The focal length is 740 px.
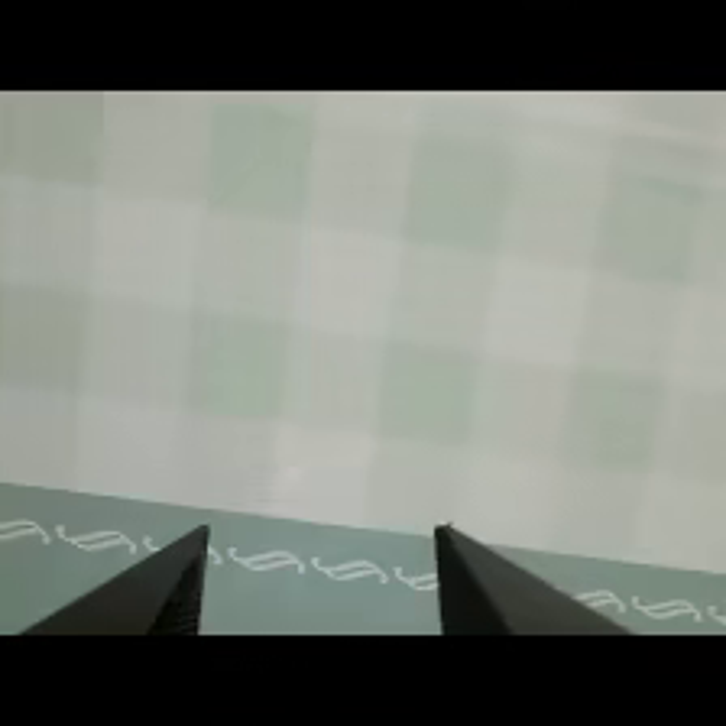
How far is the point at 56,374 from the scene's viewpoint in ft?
0.982

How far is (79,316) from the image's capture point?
297 mm

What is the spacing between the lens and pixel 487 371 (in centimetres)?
31.2

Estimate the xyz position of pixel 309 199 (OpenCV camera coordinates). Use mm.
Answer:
(-2, -82, 298)

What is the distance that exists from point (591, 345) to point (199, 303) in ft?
0.541

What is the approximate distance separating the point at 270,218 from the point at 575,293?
5.13 inches

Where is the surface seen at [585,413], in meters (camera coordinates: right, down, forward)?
(0.116, 0.004, 0.317)

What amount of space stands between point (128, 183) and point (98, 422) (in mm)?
96

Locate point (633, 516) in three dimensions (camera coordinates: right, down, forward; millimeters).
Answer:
(139, 49, 324)

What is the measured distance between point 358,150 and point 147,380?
126 mm

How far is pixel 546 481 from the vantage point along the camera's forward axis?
1.048ft

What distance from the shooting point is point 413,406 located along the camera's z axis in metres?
0.311

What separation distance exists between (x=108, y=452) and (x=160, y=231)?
0.301 feet

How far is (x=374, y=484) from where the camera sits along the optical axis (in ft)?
1.031

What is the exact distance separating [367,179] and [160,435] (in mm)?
134

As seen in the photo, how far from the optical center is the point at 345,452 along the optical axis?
0.312 meters

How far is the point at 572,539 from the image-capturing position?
32.3 cm

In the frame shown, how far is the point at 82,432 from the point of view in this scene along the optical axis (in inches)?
11.93
